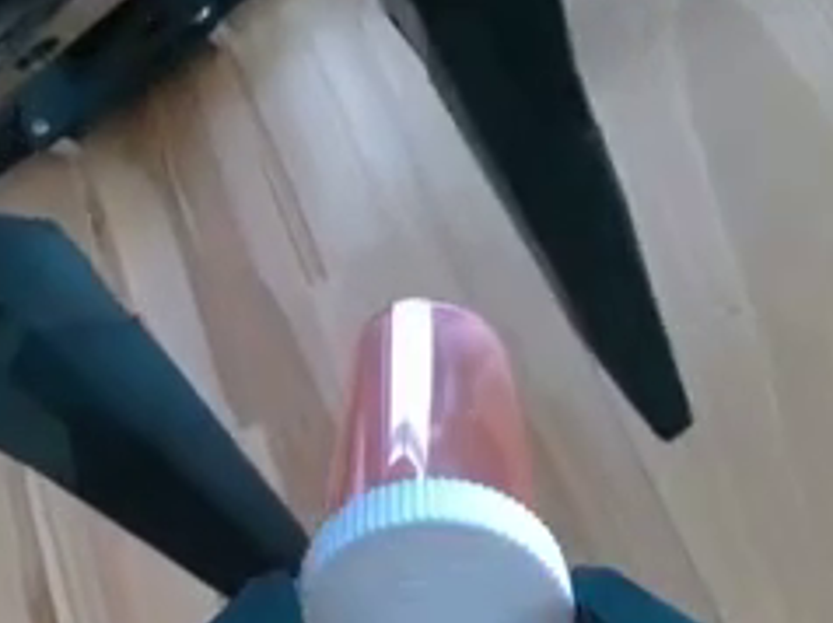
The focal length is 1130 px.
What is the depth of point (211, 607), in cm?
49.9
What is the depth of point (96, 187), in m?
0.60
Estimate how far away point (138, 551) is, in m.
0.53
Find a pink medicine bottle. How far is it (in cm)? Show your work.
Pixel: (435, 579)
Edge pixels: (323, 523), (540, 523)
Apparent size = 540 - 323 = 217 px
True size ≈ 2.0 cm
Distance = focal length · true size / apparent size = 1130 · 2.0 / 217 = 10.4 cm
